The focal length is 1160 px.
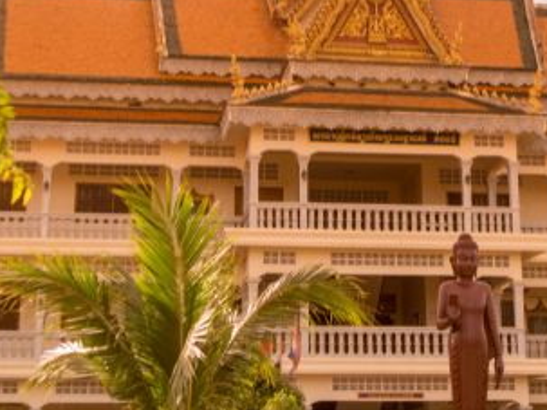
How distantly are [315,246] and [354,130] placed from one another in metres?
2.83

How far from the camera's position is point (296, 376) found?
24.2m

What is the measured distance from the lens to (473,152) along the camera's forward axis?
2588 cm

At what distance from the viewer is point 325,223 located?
25.4 m

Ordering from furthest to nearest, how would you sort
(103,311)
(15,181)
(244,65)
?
(244,65)
(103,311)
(15,181)

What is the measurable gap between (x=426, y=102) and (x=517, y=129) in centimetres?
216

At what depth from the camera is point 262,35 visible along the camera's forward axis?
30.7 metres

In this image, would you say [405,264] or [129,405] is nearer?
[129,405]

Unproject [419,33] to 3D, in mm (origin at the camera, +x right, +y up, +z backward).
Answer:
(3755, 4395, -29506)

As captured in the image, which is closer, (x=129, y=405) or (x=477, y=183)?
(x=129, y=405)

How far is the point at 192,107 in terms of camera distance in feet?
93.9

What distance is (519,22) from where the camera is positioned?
106ft

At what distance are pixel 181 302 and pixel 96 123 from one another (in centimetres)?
1827

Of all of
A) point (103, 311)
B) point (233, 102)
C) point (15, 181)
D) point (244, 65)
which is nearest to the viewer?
point (15, 181)

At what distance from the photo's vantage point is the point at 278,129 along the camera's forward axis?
25.5 m

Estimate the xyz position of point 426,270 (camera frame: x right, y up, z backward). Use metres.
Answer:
(3.37, -1.42, -25.56)

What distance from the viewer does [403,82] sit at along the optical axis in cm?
2898

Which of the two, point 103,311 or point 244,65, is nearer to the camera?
point 103,311

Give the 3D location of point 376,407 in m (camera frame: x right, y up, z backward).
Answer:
(2.46, -4.79, -28.05)

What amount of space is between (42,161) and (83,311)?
1827 cm

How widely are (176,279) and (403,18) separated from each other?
22.2 metres

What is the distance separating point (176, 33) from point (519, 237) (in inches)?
413

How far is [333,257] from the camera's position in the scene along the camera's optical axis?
25.3 m
